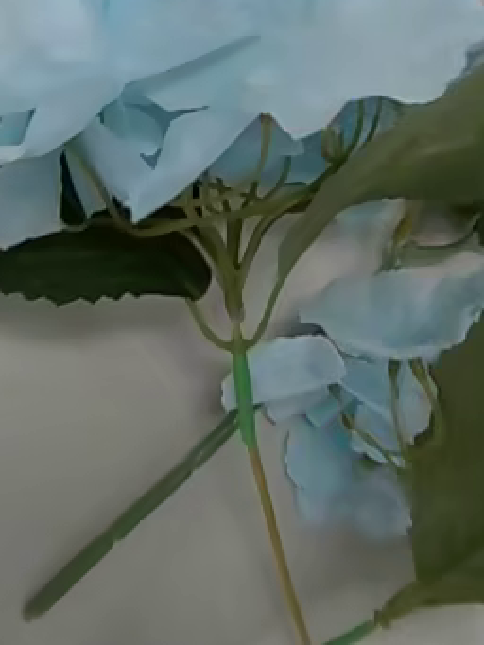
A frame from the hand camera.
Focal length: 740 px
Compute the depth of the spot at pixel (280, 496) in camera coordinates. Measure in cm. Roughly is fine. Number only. 27
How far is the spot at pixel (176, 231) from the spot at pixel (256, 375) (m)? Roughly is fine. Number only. 0.06
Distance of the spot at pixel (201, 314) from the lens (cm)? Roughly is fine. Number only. 24
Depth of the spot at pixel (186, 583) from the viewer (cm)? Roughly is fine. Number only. 26
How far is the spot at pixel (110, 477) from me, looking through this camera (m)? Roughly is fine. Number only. 0.23
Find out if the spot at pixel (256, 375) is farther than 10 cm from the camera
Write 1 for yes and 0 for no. 1
